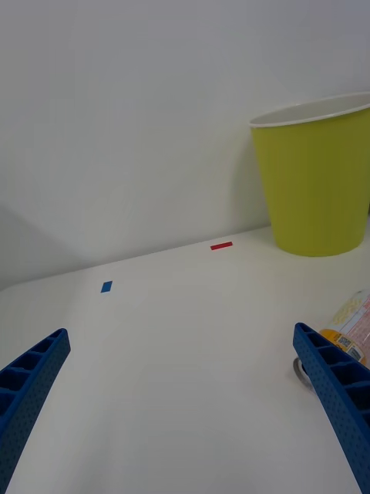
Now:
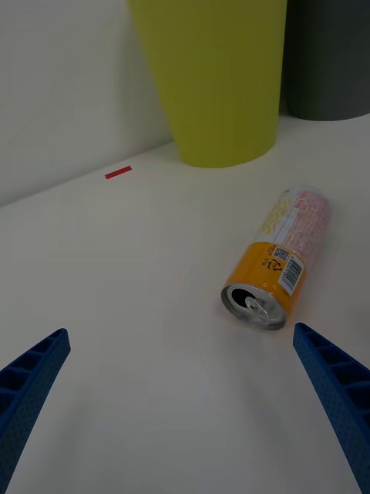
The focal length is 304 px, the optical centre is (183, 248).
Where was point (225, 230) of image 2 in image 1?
[304, 312]
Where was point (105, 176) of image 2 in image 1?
[211, 247]
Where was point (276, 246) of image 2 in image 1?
[341, 335]
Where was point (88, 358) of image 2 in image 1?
[187, 386]
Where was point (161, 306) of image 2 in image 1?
[244, 362]
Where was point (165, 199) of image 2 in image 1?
[257, 276]
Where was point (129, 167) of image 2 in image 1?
[231, 243]
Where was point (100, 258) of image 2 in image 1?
[201, 314]
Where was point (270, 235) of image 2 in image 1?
[338, 326]
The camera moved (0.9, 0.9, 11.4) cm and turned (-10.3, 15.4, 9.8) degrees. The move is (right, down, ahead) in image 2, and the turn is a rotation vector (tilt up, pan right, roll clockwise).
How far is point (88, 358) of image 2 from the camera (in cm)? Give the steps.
Match in image 1: (187, 386)
Lens distortion: small
With the camera's turn undone = (187, 386) rotated by (10.3, -15.4, -9.8) degrees = (125, 331)
Disparity in x = 125 - 88 = 37 px
Pixels from centre = 125 - 183 = -58 px
Depth = (focal length · move right - pixels from centre · move ahead) / disparity = (304 · 0.9 - (-58) · 11.4) / 37 = (273.6 - (-661.2)) / 37 = 934.8 / 37 = 25.3 cm
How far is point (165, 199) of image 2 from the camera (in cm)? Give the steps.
Match in image 1: (257, 276)
Lens distortion: small
With the camera's turn undone = (257, 276) rotated by (10.3, -15.4, -9.8) degrees = (173, 215)
Disparity in y = 215 - 199 = 16 px
Pixels from centre = 215 - 248 = -33 px
Depth = (focal length · move down - pixels from centre · move ahead) / disparity = (304 · 0.9 - (-33) · 11.4) / 16 = (273.6 - (-376.2)) / 16 = 649.8 / 16 = 40.6 cm
